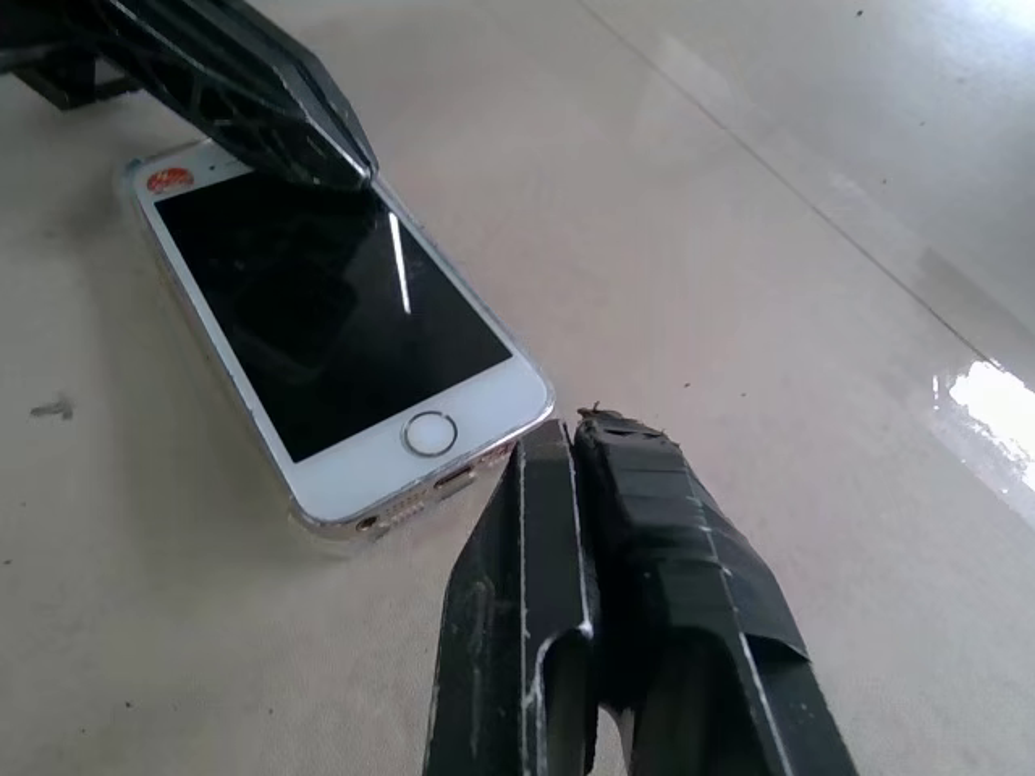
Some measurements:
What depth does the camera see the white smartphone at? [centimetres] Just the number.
13.8
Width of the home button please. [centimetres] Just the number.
1.1
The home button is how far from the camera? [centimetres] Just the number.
13.2
